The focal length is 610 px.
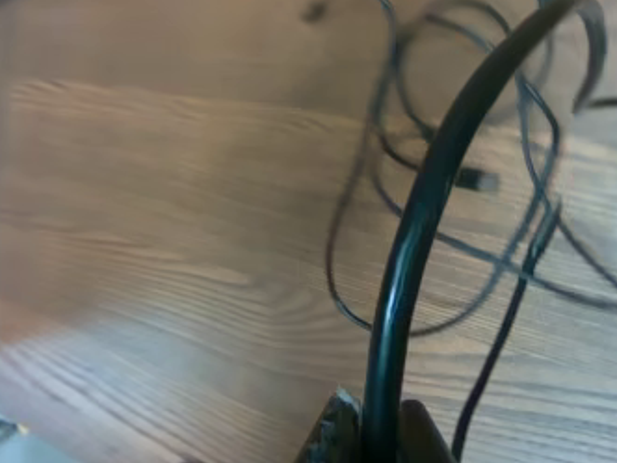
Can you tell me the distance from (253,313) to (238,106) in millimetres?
200

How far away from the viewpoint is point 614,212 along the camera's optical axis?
0.394 meters

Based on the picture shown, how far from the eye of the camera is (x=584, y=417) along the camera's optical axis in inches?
16.06

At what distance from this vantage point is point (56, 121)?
2.549 ft

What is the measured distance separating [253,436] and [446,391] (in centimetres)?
20.9

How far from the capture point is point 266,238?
1.896 feet

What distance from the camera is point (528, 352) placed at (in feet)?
1.415

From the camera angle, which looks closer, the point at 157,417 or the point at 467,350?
the point at 467,350

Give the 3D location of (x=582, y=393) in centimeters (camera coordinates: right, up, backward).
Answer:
(19.4, -11.5, -40.9)

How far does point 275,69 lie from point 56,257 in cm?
38.4

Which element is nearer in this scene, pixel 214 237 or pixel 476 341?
pixel 476 341

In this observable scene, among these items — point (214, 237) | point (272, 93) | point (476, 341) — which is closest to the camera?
point (476, 341)

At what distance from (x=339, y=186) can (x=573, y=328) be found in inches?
8.94

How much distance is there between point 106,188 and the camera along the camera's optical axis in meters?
0.718

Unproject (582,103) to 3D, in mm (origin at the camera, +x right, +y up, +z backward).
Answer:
(196, 92, -406)

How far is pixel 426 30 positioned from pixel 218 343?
356mm

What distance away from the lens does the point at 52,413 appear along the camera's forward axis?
77.6 cm

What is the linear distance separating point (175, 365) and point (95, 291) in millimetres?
148

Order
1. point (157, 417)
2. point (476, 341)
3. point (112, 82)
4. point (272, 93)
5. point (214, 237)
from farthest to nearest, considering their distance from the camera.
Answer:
1. point (112, 82)
2. point (157, 417)
3. point (214, 237)
4. point (272, 93)
5. point (476, 341)

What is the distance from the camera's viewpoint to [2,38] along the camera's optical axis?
836 millimetres

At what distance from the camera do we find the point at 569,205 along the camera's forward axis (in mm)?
412

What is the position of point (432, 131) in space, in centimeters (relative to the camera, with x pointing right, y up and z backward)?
(10.1, 8.1, -47.7)

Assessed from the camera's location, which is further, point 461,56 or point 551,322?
point 461,56
